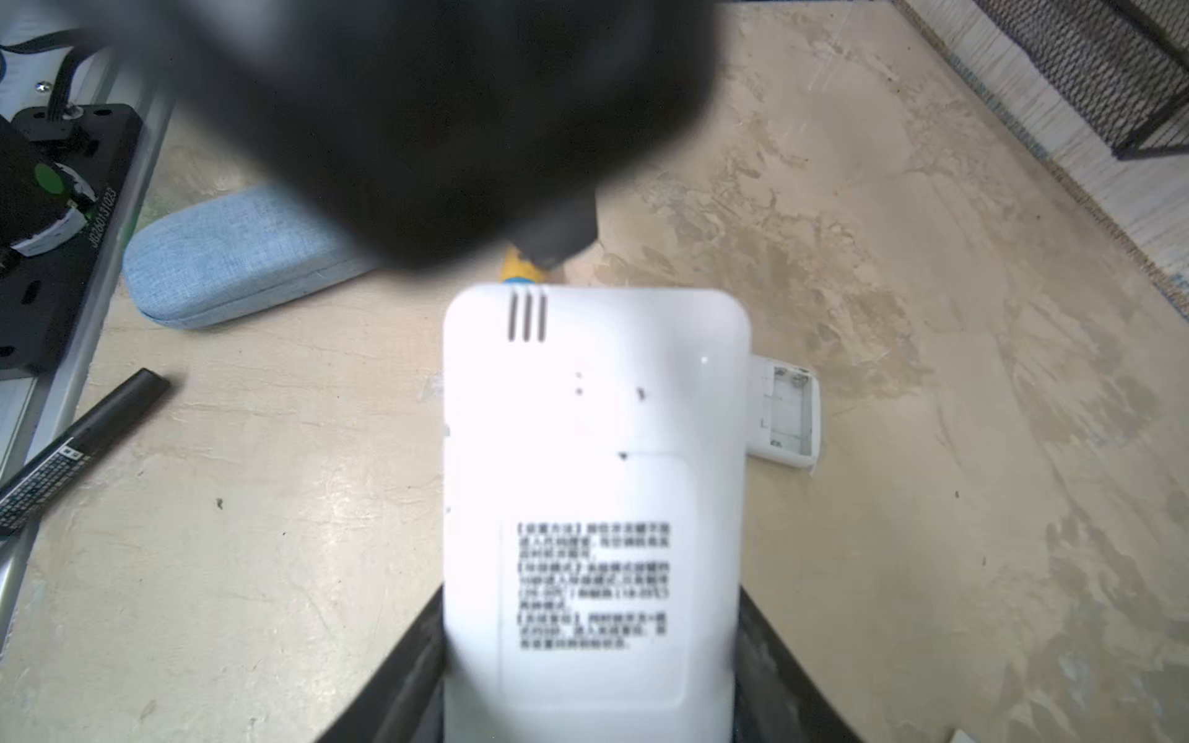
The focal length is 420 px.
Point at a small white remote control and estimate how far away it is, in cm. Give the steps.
Location: (592, 490)
Edge pixels: (443, 513), (742, 513)
Size in the image = 742 - 443 = 299 px
Actual size ≈ 5.0 cm
Depth = focal length · actual size / size in the image = 420 · 5.0 / 299 = 7.0 cm
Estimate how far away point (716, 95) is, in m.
0.352
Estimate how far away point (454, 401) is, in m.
0.069
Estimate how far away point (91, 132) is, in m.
0.283
